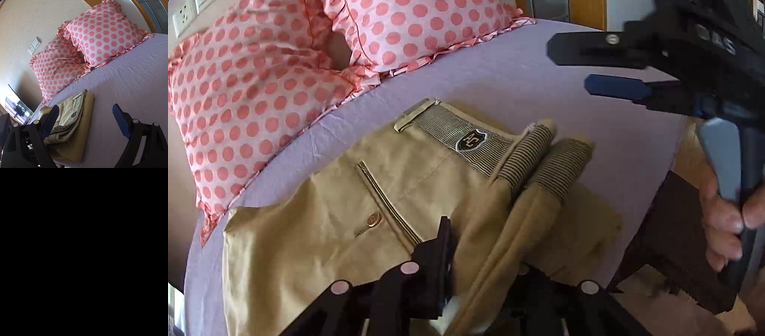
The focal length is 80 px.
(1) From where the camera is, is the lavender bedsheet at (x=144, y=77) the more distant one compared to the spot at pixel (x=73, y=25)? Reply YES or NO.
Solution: NO
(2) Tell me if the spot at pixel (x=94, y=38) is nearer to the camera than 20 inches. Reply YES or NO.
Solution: YES
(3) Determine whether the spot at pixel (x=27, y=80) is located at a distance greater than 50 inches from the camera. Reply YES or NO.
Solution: NO
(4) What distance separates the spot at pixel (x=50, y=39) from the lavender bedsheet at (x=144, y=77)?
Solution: ~26.6 inches
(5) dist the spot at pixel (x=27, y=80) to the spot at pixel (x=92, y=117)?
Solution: ~37.5 inches
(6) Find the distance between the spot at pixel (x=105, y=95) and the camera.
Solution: ~9.1 inches
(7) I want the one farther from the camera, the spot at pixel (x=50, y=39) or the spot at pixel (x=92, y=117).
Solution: the spot at pixel (x=50, y=39)
